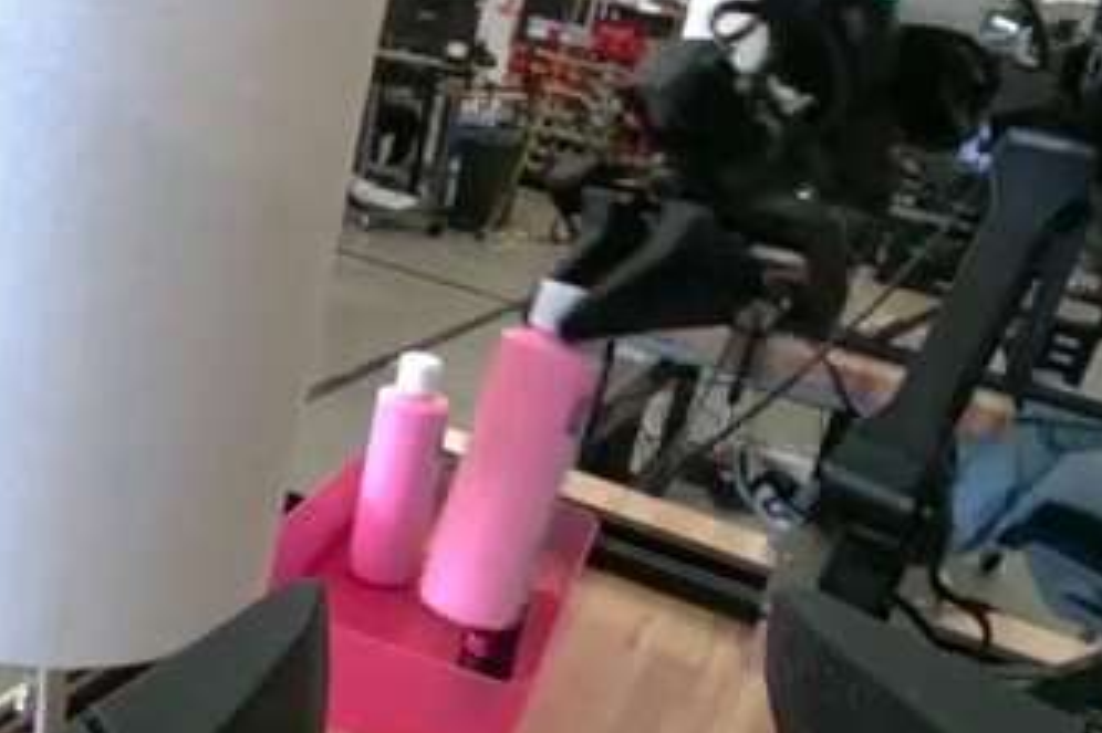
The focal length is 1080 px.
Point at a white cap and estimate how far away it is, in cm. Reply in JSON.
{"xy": [416, 363], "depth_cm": 70.5}
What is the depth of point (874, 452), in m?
0.754
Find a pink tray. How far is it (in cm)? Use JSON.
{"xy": [416, 704], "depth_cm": 57.9}
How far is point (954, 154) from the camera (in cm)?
54.8
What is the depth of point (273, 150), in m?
0.299
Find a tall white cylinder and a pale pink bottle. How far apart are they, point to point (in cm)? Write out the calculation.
Tall white cylinder: at (111, 14), depth ≈ 26.4 cm
Pale pink bottle: at (539, 379), depth ≈ 49.8 cm
Difference in the image plane ≈ 14.3 cm
Depth difference = 49.8 - 26.4 = 23.4 cm
Distance = √(difference in the image plane² + depth difference²) = √(14.3² + 23.4²) = 27.4 cm
